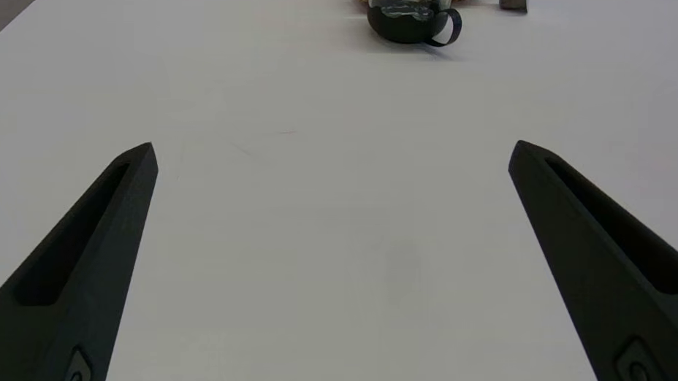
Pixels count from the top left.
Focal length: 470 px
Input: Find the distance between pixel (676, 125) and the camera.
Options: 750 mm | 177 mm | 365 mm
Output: 365 mm
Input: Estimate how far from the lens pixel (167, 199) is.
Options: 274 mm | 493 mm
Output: 274 mm
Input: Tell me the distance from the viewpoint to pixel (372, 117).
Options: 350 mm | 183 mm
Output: 350 mm
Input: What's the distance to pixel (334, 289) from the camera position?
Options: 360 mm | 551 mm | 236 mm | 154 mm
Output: 236 mm
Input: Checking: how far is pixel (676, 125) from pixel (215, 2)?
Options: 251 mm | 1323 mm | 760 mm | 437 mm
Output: 437 mm
